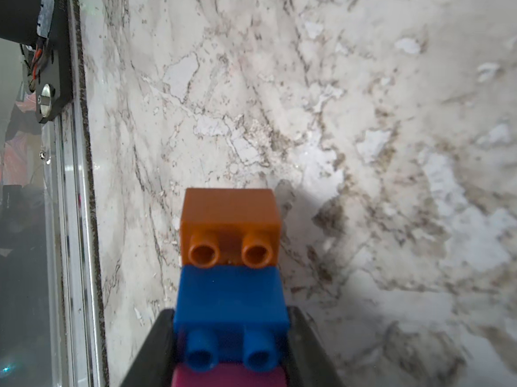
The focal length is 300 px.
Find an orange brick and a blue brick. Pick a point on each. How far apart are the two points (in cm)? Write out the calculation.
Orange brick: pixel (230, 227), depth ≈ 9.1 cm
Blue brick: pixel (230, 319), depth ≈ 7.9 cm
Offset in the image plane ≈ 2.0 cm
Depth offset = 9.1 - 7.9 = 1.2 cm
Total distance = sqrt(offset in the image plane^2 + depth offset^2) = sqrt(2.0^2 + 1.2^2) = 2.3 cm
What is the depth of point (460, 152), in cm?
8.0
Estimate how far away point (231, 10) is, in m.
0.141
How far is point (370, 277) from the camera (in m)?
0.094
